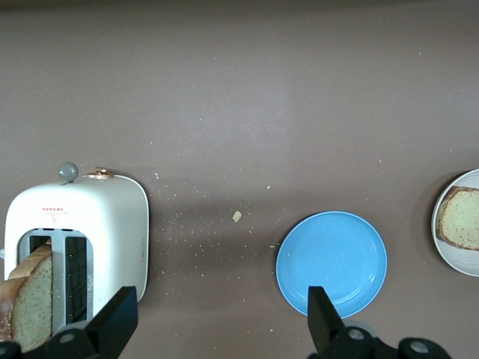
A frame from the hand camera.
**Determine the 3D coordinates of the toaster in the camera frame, defined as x right, y up, z forward, and express them in metres.**
(-0.178, -0.041, 0.343)

